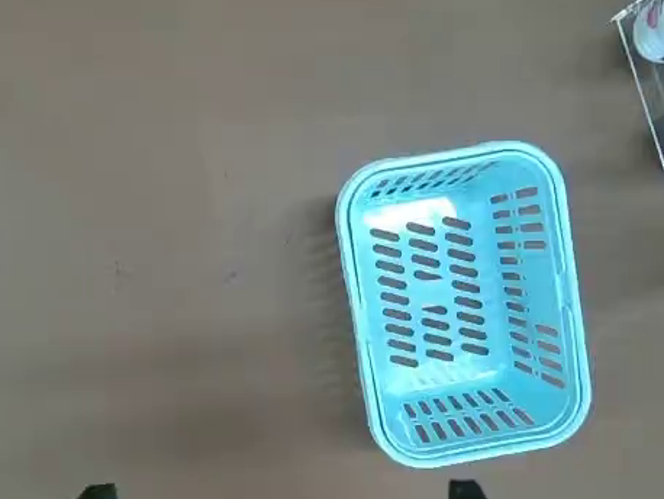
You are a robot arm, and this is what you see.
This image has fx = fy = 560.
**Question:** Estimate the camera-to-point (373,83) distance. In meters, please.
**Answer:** About 0.64 m.

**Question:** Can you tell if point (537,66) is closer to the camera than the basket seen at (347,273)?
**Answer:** Nope.

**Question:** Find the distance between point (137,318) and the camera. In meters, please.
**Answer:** About 0.63 m.

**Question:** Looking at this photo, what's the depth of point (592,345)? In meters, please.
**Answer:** About 0.65 m.

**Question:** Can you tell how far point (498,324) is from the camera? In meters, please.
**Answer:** About 0.64 m.

